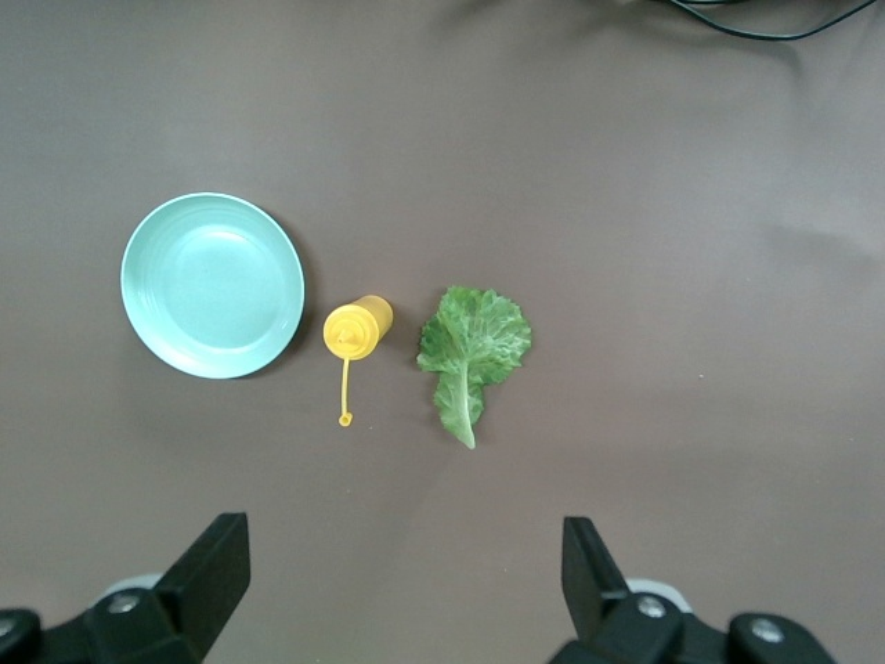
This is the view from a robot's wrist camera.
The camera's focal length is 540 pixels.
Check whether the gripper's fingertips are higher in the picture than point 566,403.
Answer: No.
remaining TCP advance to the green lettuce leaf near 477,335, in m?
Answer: 0.421 meters.
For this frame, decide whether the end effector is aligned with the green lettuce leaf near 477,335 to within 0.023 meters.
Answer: No.
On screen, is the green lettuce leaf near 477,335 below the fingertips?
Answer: No.
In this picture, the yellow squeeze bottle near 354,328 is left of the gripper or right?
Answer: Left.
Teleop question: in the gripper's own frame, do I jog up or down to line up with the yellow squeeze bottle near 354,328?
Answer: Up.
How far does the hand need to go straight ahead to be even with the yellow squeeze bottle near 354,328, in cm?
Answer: 29.2 centimeters.
